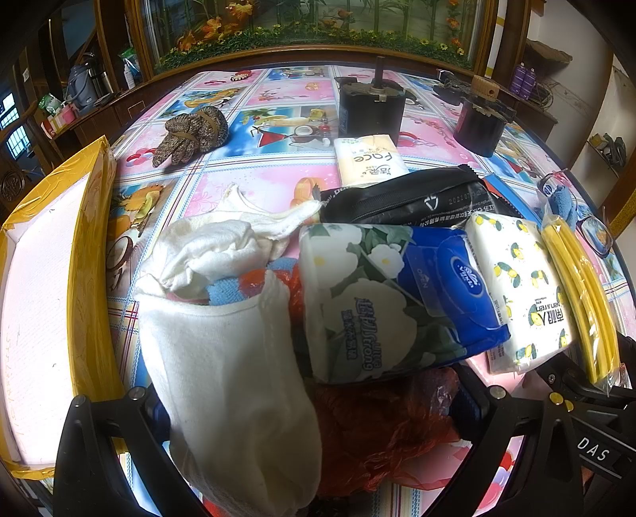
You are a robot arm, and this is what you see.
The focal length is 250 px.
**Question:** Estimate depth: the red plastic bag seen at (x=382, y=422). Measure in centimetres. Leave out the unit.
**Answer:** 6.6

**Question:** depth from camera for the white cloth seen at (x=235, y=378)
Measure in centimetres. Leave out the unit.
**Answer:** 6.4

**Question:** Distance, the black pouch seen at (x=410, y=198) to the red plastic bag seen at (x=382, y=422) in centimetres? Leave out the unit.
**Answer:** 10.5

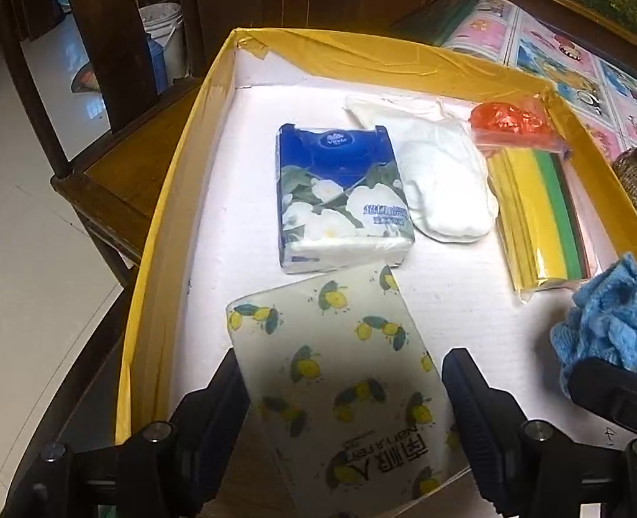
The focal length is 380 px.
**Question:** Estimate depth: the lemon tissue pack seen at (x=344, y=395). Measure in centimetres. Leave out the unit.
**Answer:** 9.6

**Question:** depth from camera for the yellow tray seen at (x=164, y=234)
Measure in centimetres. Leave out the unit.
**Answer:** 12.7

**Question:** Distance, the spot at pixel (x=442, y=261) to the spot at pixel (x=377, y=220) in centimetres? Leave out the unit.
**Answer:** 4.6

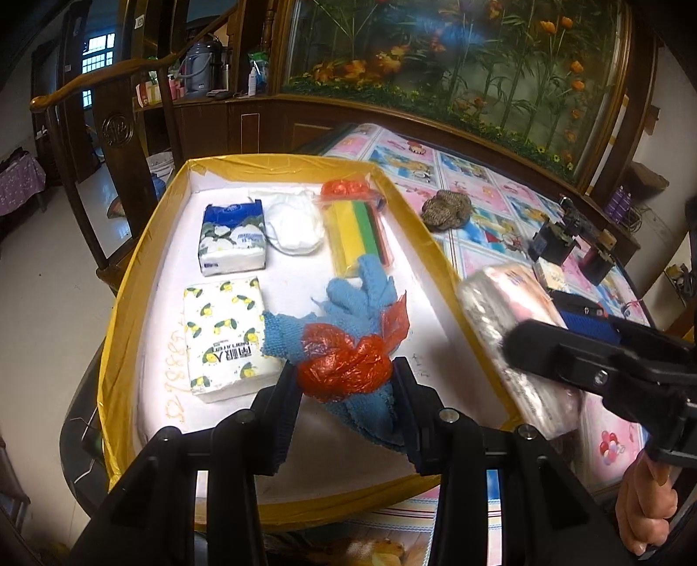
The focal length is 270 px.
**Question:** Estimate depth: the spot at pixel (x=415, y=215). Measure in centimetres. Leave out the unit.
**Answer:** 24.4

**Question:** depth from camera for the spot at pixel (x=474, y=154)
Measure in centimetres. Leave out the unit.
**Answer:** 114.4

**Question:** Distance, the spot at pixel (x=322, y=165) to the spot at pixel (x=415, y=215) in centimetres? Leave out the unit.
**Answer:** 13.5

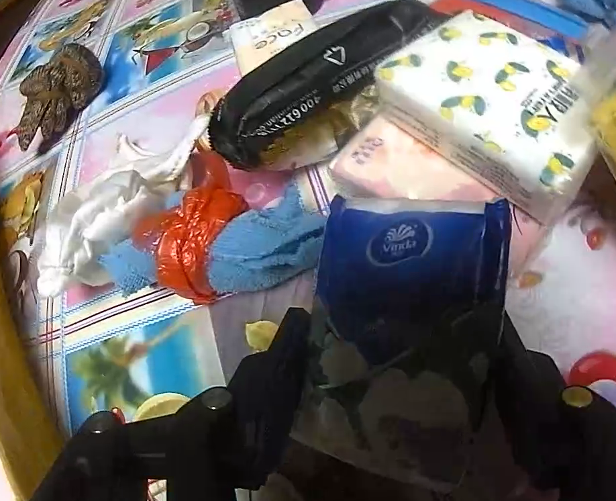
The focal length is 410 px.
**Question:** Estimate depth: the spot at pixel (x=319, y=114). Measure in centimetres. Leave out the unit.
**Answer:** 16.3

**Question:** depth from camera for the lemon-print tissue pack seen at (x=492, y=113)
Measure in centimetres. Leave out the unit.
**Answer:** 10.6

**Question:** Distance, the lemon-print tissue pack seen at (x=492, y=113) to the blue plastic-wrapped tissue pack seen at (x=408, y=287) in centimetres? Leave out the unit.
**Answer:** 5.7

